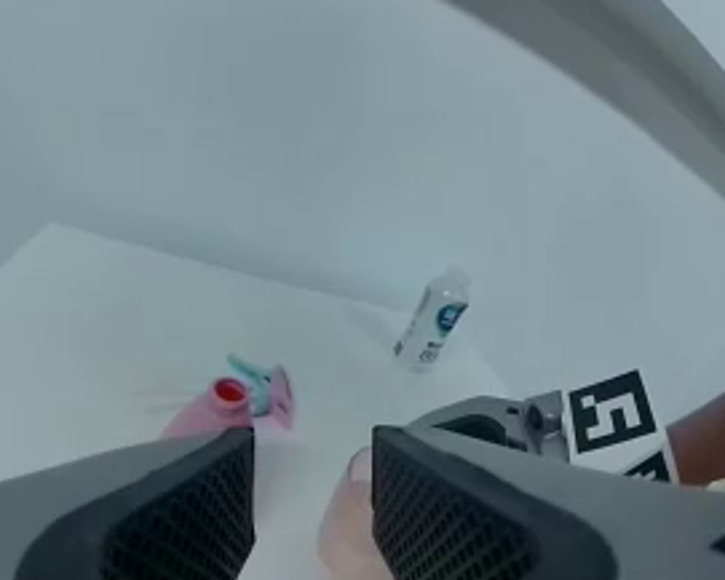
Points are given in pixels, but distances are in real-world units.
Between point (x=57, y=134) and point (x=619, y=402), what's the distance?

As the crow flies, point (x=57, y=134) to point (x=619, y=402) is 0.792 m.

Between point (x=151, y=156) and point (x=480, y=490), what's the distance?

As the crow flies, point (x=151, y=156) to point (x=480, y=490) is 0.678 m.

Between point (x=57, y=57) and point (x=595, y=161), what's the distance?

As the crow flies, point (x=57, y=57) to point (x=595, y=161) is 1.043 m.

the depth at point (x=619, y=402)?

From the lens, point (x=619, y=402) is about 0.239 m away.

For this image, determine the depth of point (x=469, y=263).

The scene depth at point (x=469, y=263) is 0.835 m.

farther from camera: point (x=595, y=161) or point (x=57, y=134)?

Between point (x=595, y=161) and point (x=57, y=134), the object deeper in the scene is point (x=595, y=161).

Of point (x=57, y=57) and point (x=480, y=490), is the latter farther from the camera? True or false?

False.

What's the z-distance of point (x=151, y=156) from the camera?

As far as I can tell, point (x=151, y=156) is 0.585 m from the camera.

